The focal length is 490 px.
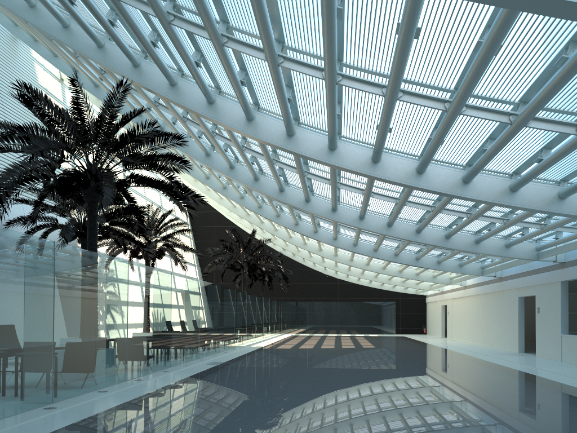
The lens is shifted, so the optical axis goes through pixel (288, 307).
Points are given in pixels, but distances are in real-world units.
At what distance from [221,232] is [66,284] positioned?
34.5 meters

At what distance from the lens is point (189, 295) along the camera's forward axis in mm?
15301

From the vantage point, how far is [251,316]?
86.1ft

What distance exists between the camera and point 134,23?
8582mm

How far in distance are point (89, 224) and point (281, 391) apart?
6064mm

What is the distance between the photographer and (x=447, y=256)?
2000 cm

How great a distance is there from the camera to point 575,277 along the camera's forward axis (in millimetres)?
15027

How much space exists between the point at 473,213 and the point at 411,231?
3498mm

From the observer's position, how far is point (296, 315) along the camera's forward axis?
4018 cm

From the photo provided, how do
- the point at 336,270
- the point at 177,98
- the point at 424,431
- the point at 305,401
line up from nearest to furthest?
the point at 424,431 → the point at 305,401 → the point at 177,98 → the point at 336,270

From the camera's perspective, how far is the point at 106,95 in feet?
57.0

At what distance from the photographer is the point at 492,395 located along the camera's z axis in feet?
30.5

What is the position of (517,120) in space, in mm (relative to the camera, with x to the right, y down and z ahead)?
(3295, -2697, 7066)

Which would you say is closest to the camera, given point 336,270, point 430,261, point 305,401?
point 305,401

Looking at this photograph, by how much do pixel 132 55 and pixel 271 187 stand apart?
6.92 meters

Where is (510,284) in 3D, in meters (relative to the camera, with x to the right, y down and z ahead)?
(9.32, -0.99, 20.59)

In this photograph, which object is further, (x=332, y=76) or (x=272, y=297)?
(x=272, y=297)

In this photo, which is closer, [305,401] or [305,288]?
[305,401]

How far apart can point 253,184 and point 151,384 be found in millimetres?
8738

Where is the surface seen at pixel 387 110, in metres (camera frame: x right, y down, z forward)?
(1.56, -3.12, 7.74)

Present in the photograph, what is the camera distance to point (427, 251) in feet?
63.6

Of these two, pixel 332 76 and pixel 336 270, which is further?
pixel 336 270

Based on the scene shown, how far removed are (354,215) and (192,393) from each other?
30.7ft
